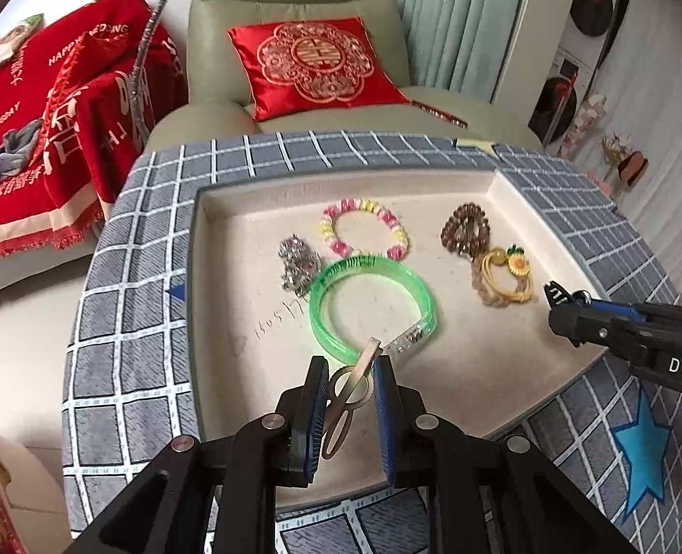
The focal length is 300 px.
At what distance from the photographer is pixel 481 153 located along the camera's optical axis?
1.214 ft

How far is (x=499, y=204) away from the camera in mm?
279

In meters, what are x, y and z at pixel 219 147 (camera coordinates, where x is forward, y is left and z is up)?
(0.304, 0.142, 0.151)

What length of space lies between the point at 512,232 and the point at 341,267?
0.182 meters

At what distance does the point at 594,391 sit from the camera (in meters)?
0.157

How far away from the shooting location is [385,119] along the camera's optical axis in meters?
0.614

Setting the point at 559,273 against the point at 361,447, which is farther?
the point at 559,273

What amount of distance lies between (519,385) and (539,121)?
5.486ft

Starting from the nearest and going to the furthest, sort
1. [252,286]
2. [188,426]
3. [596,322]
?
[596,322] < [188,426] < [252,286]

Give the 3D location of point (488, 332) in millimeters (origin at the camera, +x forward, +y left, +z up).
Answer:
(181, -100, -37)

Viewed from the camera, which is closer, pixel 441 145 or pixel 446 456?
pixel 446 456

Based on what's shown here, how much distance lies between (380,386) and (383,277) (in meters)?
0.111

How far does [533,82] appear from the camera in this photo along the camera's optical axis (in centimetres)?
79.8

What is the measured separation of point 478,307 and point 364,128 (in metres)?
0.512

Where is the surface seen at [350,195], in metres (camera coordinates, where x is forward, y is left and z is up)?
(0.248, -0.008, 0.070)

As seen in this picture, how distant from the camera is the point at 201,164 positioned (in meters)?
0.282

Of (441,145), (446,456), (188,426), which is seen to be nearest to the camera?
(446,456)

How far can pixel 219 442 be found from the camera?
73mm

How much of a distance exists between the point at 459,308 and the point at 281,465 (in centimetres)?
16.1

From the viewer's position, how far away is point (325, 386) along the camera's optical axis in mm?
105

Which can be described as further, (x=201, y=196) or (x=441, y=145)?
(x=441, y=145)

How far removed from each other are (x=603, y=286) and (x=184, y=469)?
0.372 m

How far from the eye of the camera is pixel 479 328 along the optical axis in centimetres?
18.2
